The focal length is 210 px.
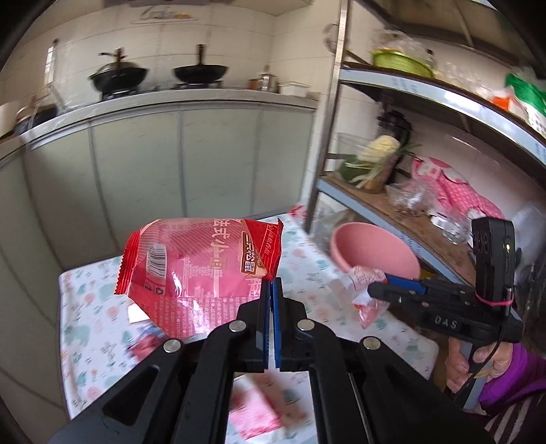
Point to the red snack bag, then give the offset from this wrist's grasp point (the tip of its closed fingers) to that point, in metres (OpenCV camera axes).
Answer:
(202,259), offset (-0.045, -0.017, 0.002)

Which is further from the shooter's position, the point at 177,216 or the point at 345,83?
the point at 177,216

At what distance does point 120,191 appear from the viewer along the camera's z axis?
2.412 feet

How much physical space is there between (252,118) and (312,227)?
0.60 meters

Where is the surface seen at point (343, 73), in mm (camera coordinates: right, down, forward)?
(222, -485, 482)

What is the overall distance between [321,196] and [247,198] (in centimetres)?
45.4

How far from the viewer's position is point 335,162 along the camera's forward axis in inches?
26.06

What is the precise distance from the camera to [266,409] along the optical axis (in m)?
0.15

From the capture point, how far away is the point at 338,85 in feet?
1.72

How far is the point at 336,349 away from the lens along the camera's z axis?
6.2cm

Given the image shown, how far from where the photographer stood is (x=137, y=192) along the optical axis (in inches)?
31.15

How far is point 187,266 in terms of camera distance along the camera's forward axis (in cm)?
13.1

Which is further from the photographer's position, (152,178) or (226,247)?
(152,178)

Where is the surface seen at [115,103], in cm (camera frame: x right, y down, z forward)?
(-59.1, -49.0, 51.8)

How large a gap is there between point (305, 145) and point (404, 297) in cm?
119.4

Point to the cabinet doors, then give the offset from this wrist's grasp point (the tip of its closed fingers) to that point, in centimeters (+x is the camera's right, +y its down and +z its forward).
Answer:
[177, 160], offset (-41.6, -35.6, 70.1)

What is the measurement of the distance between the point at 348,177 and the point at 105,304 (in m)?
0.70

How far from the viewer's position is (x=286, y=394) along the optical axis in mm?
195
